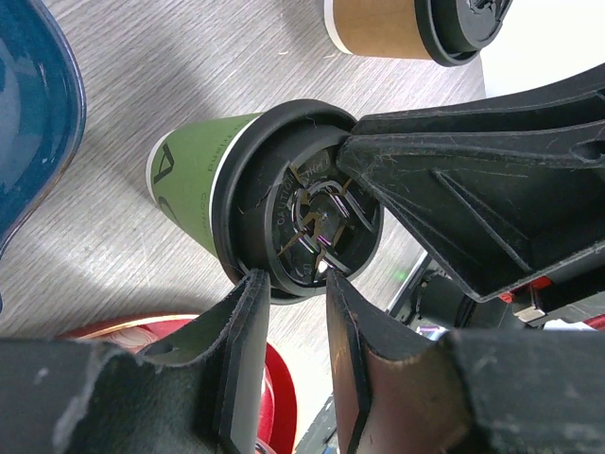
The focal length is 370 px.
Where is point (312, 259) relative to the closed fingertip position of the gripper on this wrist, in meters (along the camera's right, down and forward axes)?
(0.007, -0.006, 0.004)

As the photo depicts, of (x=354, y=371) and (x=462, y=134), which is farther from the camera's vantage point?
(x=462, y=134)

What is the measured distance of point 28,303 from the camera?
19.4cm

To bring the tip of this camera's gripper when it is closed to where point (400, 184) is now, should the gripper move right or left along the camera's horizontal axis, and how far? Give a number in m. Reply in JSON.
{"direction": "right", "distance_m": 0.040}

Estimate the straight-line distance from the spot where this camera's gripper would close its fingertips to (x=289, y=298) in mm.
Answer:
15

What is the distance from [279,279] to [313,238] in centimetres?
2.2

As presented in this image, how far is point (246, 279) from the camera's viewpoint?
126mm

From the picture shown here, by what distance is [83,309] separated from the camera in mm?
214

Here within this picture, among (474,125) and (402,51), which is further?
(402,51)

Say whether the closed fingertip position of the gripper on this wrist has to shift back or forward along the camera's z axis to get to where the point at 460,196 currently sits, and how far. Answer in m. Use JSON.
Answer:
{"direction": "back", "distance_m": 0.020}

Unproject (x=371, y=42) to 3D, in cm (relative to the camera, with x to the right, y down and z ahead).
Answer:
(4.9, -13.3, 26.4)

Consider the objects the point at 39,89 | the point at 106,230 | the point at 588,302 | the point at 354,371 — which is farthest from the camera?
the point at 106,230

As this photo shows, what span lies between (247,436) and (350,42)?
0.894ft

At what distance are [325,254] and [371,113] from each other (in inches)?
9.16

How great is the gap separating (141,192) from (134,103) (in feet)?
0.166

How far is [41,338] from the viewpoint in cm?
20.2

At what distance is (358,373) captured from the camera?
0.231 feet

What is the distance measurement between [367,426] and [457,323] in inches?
16.11

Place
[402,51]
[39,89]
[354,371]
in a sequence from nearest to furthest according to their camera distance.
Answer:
[354,371]
[39,89]
[402,51]

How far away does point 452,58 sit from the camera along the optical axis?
0.790 ft

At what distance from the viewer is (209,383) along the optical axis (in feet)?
0.185

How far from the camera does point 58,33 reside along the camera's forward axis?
0.152m

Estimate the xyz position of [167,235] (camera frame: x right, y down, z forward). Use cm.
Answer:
(-8.7, 0.4, 23.9)

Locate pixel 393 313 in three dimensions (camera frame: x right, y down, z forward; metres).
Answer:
(0.113, 0.106, 0.464)

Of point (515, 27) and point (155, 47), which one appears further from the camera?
point (515, 27)

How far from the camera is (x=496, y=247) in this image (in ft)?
0.455

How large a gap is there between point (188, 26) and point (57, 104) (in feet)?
0.309
